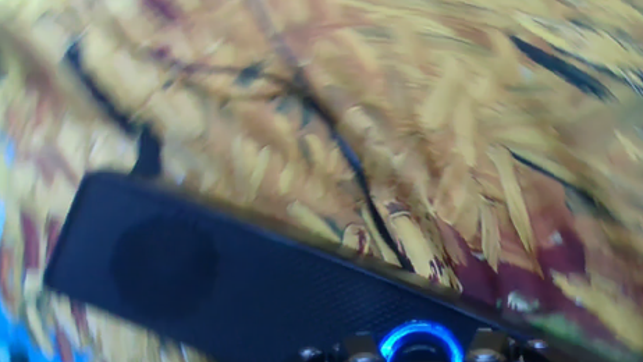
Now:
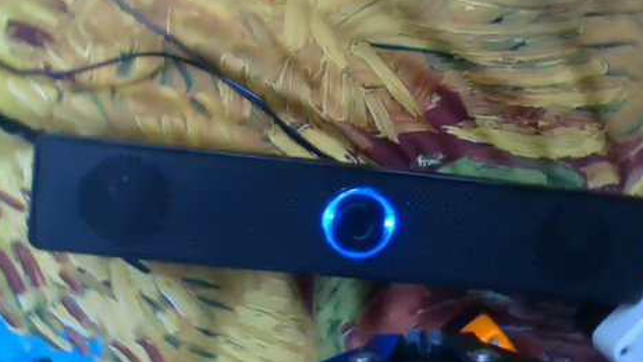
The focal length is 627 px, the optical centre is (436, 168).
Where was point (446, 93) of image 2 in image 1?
[569, 237]
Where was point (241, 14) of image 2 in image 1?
[388, 70]
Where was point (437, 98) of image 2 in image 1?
[557, 237]
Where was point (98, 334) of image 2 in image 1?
[90, 349]
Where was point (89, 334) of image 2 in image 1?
[80, 346]
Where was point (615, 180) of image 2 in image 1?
out of view
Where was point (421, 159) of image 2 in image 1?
[512, 298]
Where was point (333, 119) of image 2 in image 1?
[439, 218]
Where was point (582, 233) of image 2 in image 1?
out of view
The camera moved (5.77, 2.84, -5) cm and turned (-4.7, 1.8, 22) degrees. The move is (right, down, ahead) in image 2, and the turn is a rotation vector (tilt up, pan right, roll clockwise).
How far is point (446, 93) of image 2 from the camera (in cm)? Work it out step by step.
Same point in image 1: (569, 237)
Lens distortion: small
Corrected for the turn = (569, 237) rotated by (4.7, -1.8, -22) degrees = (555, 136)
Parallax in x = 555 − 446 = 109 px
Pixels from centre = 555 − 436 = 119 px
Depth = (focal length × move right − pixels from centre × move ahead) ÷ parallax = (627 × 5.77 − 119 × (-5)) ÷ 109 = (3617.79 − (-595)) ÷ 109 = 4212.79 ÷ 109 = 38.6 cm
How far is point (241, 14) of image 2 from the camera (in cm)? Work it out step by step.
Same point in image 1: (388, 70)
Lens distortion: small
Corrected for the turn = (388, 70) rotated by (4.7, -1.8, -22) degrees = (324, 47)
Parallax in x = 324 − 241 = 83 px
Pixels from centre = 324 − 436 = -112 px
Depth = (focal length × move right − pixels from centre × move ahead) ÷ parallax = (627 × 5.77 − (-112) × (-5)) ÷ 83 = (3617.79 − 560) ÷ 83 = 3057.79 ÷ 83 = 36.8 cm
